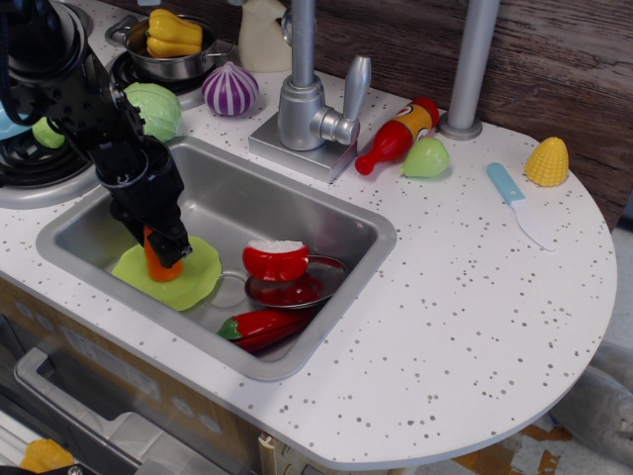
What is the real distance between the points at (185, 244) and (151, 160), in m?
0.072
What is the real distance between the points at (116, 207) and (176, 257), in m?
0.066
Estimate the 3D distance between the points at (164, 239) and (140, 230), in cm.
6.4
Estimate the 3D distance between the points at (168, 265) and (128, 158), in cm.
11.4
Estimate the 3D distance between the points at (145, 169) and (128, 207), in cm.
4.6
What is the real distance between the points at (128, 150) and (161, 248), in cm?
9.2
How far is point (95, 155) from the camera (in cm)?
42.2
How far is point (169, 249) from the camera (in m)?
0.493
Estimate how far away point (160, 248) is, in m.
0.485
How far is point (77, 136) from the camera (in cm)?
42.6
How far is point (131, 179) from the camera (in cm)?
44.2
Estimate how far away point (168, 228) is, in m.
0.470
